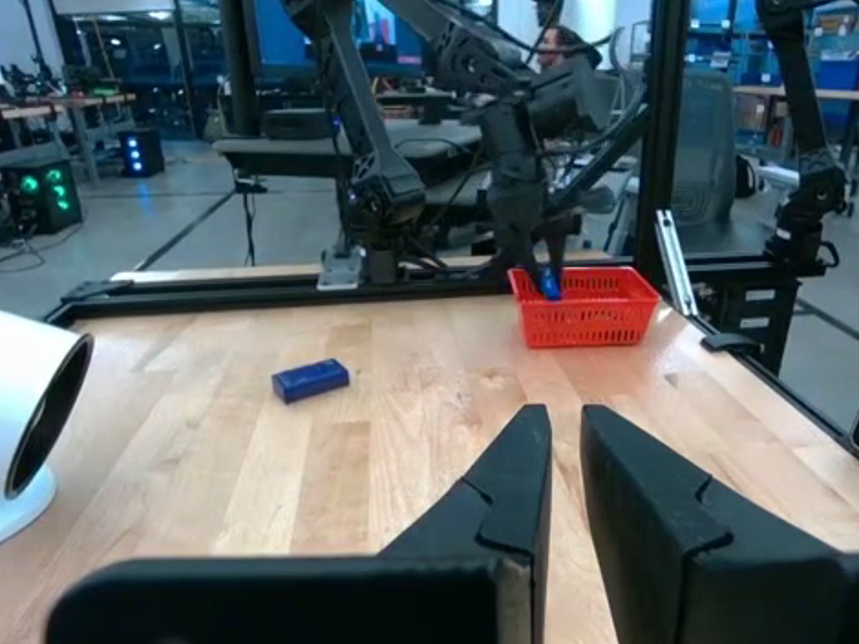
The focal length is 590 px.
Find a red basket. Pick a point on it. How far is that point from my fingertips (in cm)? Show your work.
Where the fingertips would meet: at (560, 424), depth ≈ 11.0 cm
Red basket: at (600, 315), depth ≈ 61.3 cm
Forward = object depth − fingertip depth = 61.3 − 11.0 = 50.3 cm
Right of the fingertips ≈ 8.8 cm
Down from the fingertips ≈ -2.4 cm
Straight-line distance = √(forward² + right² + down²) = √(50.3² + 8.8² + (-2.4)²) = 51.1 cm
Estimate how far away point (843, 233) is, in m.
3.895
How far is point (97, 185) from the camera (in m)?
4.906
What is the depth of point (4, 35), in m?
3.867
